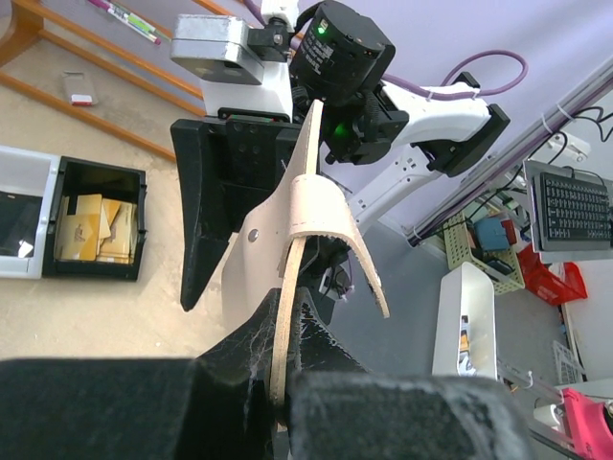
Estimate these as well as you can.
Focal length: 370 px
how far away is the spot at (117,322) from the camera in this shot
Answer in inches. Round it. 21 inches.
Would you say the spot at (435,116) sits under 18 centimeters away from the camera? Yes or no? No.
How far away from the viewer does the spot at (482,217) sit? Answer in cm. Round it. 116 centimeters.
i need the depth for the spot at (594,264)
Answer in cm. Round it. 295 centimeters.
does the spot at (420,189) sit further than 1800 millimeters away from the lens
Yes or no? No.
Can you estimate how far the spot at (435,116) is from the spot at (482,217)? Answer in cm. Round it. 86 centimeters.
